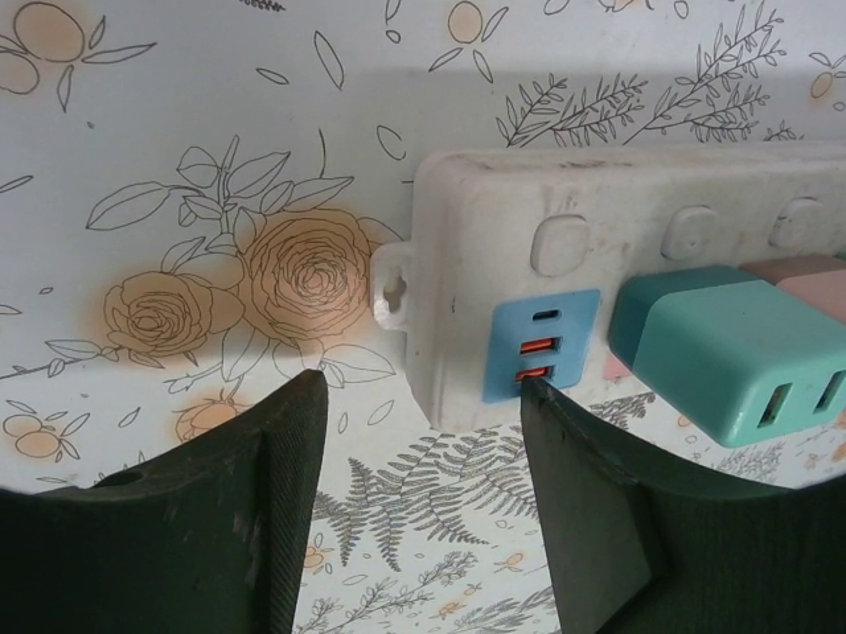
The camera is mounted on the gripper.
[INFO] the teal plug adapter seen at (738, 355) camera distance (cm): 11.0
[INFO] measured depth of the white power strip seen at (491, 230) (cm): 12.0
